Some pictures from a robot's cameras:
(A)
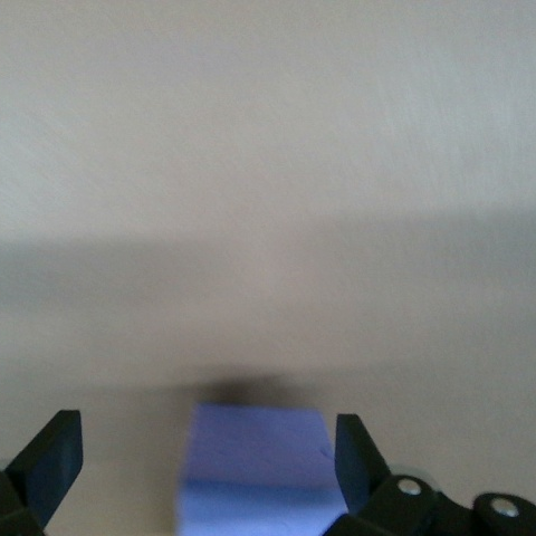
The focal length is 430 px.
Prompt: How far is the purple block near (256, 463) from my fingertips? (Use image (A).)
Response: Roughly 0.8 inches.

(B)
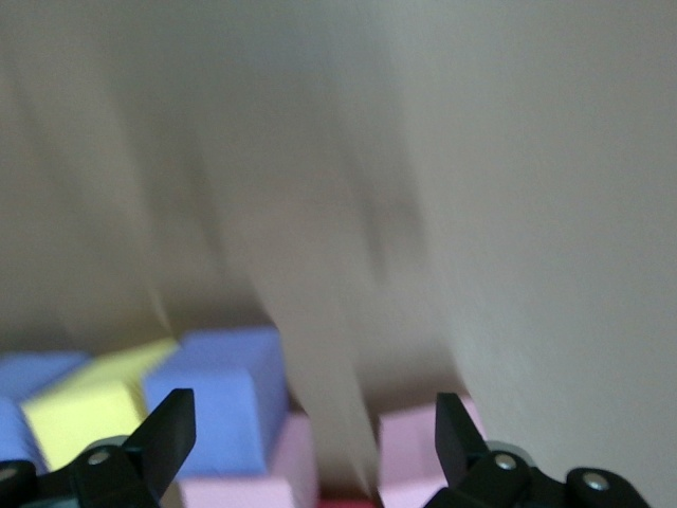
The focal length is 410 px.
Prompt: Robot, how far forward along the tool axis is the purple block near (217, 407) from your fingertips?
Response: Roughly 1.7 inches.

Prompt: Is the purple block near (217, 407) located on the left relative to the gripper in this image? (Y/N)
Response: Y.

